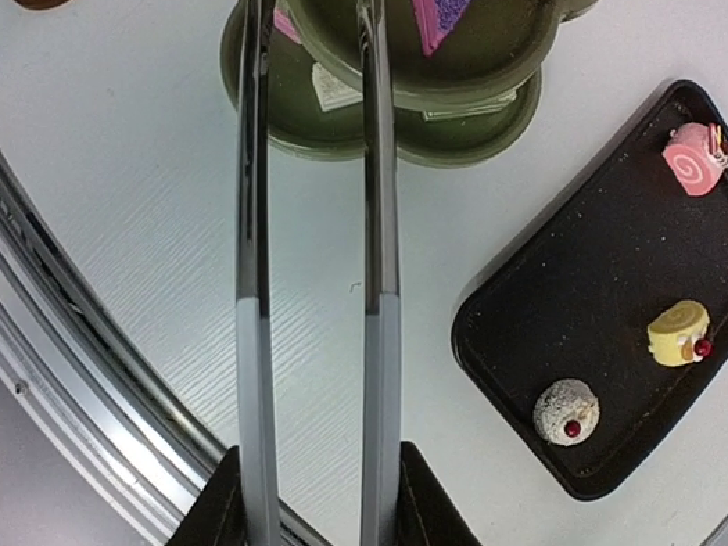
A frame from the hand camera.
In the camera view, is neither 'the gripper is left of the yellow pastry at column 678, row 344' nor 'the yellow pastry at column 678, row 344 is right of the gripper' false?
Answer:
yes
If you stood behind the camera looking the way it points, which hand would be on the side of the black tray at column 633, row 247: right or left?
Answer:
right
